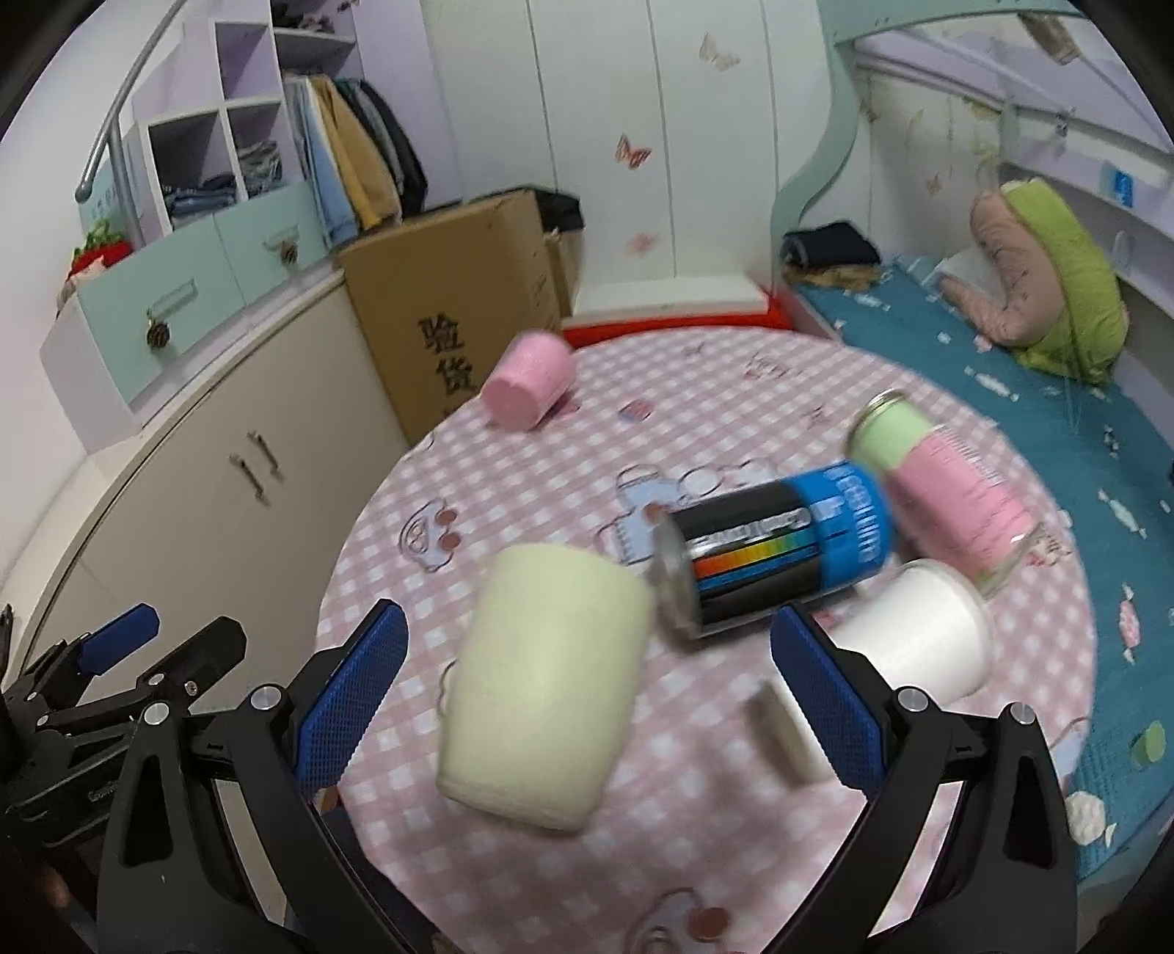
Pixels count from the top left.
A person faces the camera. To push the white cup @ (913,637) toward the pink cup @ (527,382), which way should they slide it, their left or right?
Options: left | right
right
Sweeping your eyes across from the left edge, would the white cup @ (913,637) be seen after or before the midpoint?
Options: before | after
after
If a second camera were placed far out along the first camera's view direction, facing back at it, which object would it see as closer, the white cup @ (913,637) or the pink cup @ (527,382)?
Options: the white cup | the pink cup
the pink cup
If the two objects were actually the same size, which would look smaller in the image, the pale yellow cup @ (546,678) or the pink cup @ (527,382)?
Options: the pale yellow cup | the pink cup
the pink cup
